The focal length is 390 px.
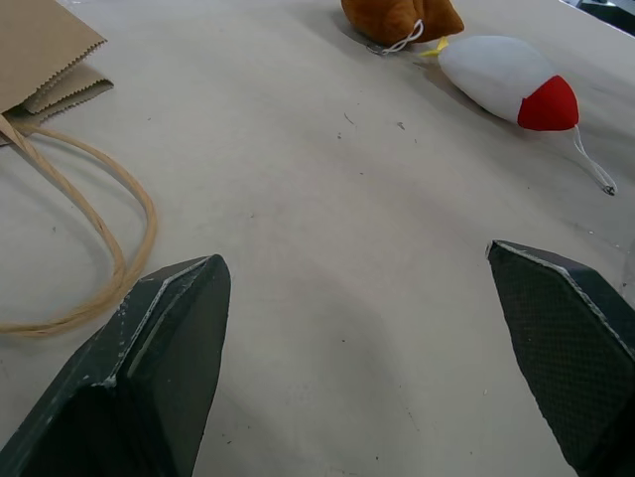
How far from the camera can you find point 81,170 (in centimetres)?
16.4

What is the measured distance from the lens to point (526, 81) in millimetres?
260

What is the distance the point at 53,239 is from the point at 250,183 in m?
0.082

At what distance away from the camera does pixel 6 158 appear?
159 mm

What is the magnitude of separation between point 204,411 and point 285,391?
0.176ft

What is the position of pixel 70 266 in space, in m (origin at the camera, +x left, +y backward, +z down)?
(0.087, -0.134, 0.010)

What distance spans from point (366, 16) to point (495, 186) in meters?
0.167

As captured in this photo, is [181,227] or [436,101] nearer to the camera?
[181,227]

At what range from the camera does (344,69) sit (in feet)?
0.924

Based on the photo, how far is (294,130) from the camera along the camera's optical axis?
218 mm

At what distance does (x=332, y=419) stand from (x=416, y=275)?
0.073 meters

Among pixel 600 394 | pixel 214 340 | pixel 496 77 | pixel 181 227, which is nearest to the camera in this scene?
pixel 600 394

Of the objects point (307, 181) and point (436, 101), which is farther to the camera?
point (436, 101)

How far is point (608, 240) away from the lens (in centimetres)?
22.5

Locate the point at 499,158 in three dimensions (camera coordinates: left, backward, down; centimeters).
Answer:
(-11.7, -25.5, -5.2)

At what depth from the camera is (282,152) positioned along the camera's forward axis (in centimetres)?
20.3

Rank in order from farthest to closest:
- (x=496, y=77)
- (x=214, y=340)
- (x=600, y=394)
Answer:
1. (x=496, y=77)
2. (x=214, y=340)
3. (x=600, y=394)

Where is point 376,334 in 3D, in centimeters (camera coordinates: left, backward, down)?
(-2.1, -14.5, 3.6)

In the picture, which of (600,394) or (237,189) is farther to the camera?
(237,189)

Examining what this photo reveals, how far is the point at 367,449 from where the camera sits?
0.118 meters

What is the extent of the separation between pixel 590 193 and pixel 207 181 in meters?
0.240

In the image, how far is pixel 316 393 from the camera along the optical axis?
126 mm

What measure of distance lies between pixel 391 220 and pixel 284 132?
0.255 ft
